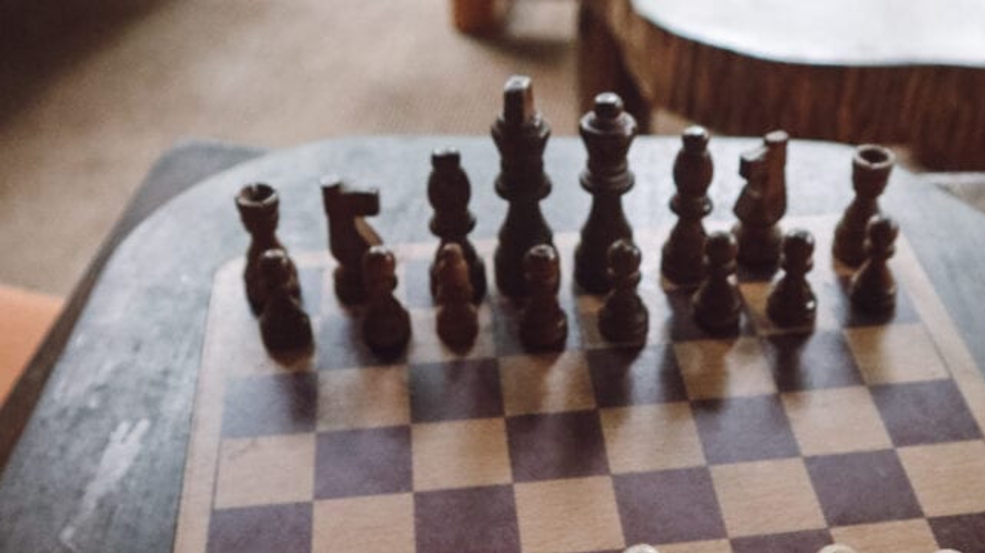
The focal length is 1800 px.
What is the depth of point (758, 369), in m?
0.698
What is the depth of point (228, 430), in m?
0.667
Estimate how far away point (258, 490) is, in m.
0.643
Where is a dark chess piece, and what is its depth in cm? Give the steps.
Location: (520, 183)
Edge pixels: (517, 298), (523, 77)
Size in the image = sqrt((523 - 517)**2 + (298 - 77)**2) = 221 px
True size ~ 8.9 cm
Depth = focal length * true size / size in the image = 1800 * 8.9 / 221 = 72.5 cm
